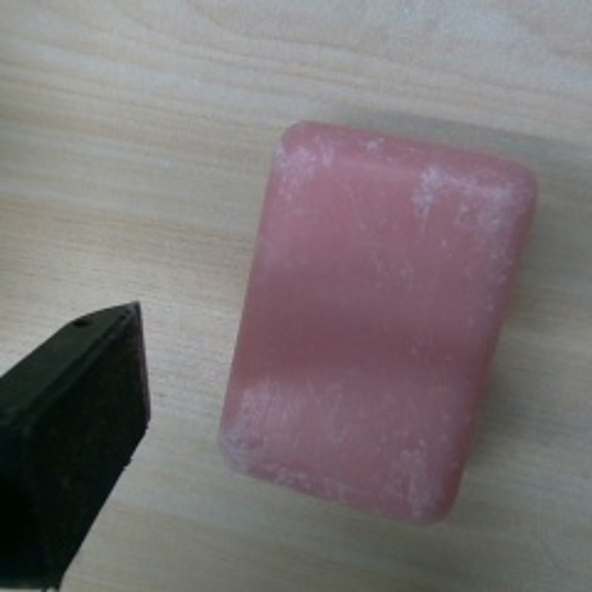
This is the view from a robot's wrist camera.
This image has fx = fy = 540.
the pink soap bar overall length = 3 inches
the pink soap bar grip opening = 2 inches
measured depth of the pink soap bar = 4 inches
